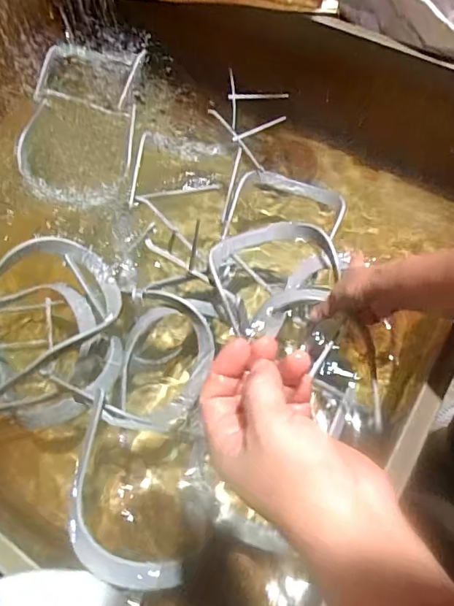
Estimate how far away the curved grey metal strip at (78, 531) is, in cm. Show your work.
Endpoints: (93, 399), (176, 587)
Actual size ≈ 21.3 cm
Size in the image = √((176 - 93)² + (587 - 399)²) = 206 px
Focal length ≈ 470 px
Depth = focal length × actual size / size in the image = 470 × 21.3 / 206 = 48.6 cm
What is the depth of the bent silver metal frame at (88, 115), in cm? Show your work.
Endpoints: (87, 48), (66, 205)
Actual size ≈ 26.1 cm
Size in the image = √((87 - 66)² + (205 - 48)²) = 158 px
Depth = focal length × actual size / size in the image = 470 × 26.1 / 158 = 77.6 cm
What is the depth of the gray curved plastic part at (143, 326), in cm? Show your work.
Endpoints: (179, 296), (134, 430)
Actual size ≈ 17.2 cm
Size in the image = √((179 - 134)² + (430 - 296)²) = 141 px
Depth = focal length × actual size / size in the image = 470 × 17.2 / 141 = 57.3 cm
